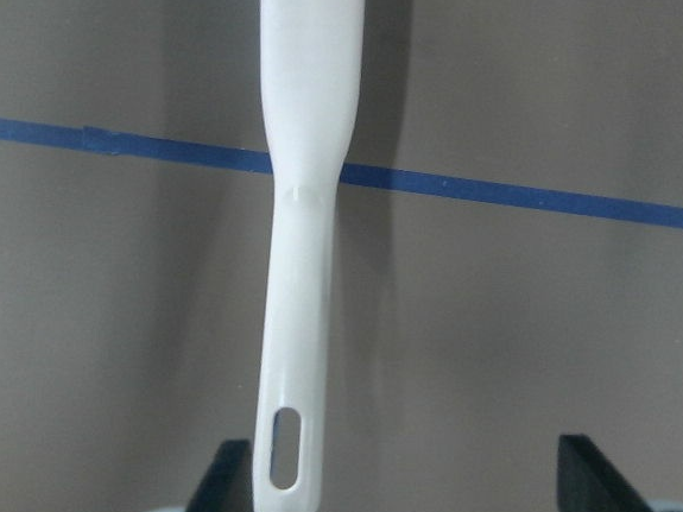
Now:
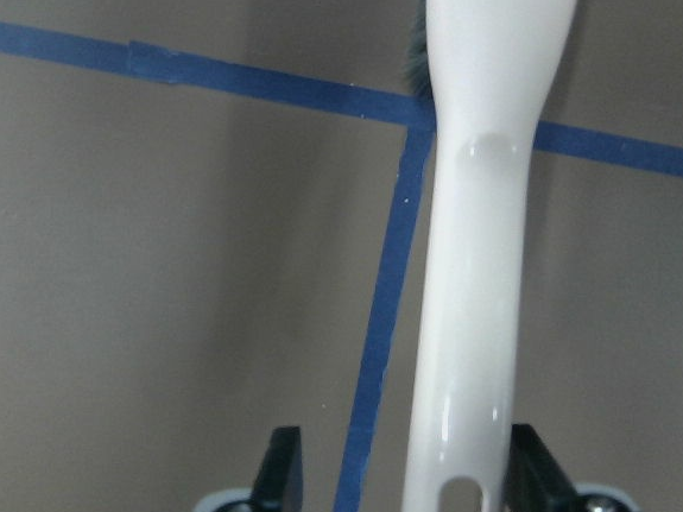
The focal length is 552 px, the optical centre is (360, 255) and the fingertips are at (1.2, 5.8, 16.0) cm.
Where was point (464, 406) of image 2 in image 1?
[288, 361]
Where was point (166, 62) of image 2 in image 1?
[110, 139]
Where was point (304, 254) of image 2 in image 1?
[214, 273]
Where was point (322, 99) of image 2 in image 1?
[222, 160]
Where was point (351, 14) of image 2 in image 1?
[237, 100]
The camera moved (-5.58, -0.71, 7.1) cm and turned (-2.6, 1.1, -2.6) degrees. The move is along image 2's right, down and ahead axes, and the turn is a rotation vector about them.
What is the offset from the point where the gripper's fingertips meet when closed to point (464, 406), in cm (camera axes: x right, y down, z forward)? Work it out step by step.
Match in image 1: (288, 361)
Lens distortion: small
Without the rotation = (288, 361) rotated by (2.6, -1.1, 2.6) degrees = (274, 332)
Shift in x = 274 - 464 = -190 px
Pixels from centre = 274 - 360 = -86 px
Depth = (focal length · move right - pixels from centre · move ahead) / shift = (552 · (-5.58) - (-86) · 7.1) / (-190) = (-3080.16 - (-610.6)) / (-190) = -2469.56 / (-190) = 13.0 cm
Right of the camera = (x - centre x) · depth / focal length = (464 - 360) · 13.0 / 552 = 2.4 cm
Down from the camera = (y - centre y) · depth / focal length = (406 - 255) · 13.0 / 552 = 3.6 cm
Offset = (right, down, depth) - fingertips = (2.4, 3.6, 13.0) - (1.2, 5.8, 16.0) = (1.2, -2.2, -3.0) cm
Is that point where the fingertips would close? no
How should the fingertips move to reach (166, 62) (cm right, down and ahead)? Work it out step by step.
Match in image 1: (110, 139)
Lens distortion: small
Without the rotation = (110, 139) rotated by (2.6, -1.1, 2.6) degrees = (100, 100)
Shift in x = 100 - 166 = -66 px
Pixels from centre = 100 - 360 = -260 px
Depth = (focal length · move right - pixels from centre · move ahead) / shift = (552 · (-5.58) - (-260) · 7.1) / (-66) = (-3080.16 - (-1846)) / (-66) = -1234.16 / (-66) = 18.7 cm
Right of the camera = (x - centre x) · depth / focal length = (166 - 360) · 18.7 / 552 = -6.6 cm
Down from the camera = (y - centre y) · depth / focal length = (62 - 255) · 18.7 / 552 = -6.5 cm
Offset = (right, down, depth) - fingertips = (-6.6, -6.5, 18.7) - (1.2, 5.8, 16.0) = (-7.8, -12.3, 2.7) cm
Is that point where the fingertips would close? no
